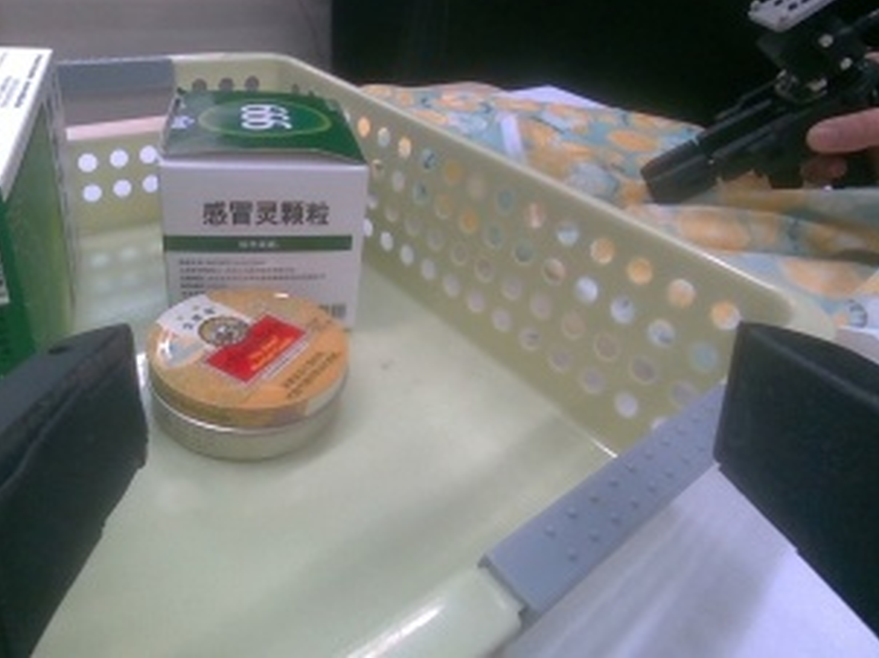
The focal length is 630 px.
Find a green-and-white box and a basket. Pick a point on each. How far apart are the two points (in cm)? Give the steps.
Green-and-white box: pixel (260, 176), depth: about 22.6 cm
Basket: pixel (545, 330), depth: about 24.4 cm
Offset in the image plane: about 12.1 cm
Depth offset = 24.4 - 22.6 = 1.8 cm
Total distance = sqrt(offset in the image plane^2 + depth offset^2) = sqrt(12.1^2 + 1.8^2) = 12.2 cm
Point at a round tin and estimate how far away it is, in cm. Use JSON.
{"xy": [248, 347], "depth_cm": 22.0}
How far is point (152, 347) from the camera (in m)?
0.215
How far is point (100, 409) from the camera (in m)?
0.081
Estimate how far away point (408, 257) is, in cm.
29.6
